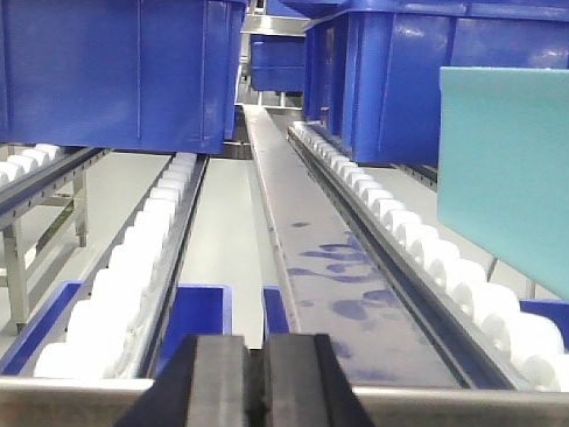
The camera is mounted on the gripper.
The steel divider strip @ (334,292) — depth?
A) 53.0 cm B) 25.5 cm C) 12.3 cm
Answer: B
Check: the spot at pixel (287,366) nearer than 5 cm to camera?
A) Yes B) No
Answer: B
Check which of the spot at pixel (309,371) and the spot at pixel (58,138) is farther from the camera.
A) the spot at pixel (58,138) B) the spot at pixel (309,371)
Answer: A
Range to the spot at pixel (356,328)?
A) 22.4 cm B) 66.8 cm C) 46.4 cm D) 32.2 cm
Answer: A
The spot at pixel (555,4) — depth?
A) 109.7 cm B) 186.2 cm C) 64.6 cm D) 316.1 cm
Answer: C
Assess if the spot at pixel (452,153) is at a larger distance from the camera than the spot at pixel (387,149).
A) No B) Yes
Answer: A
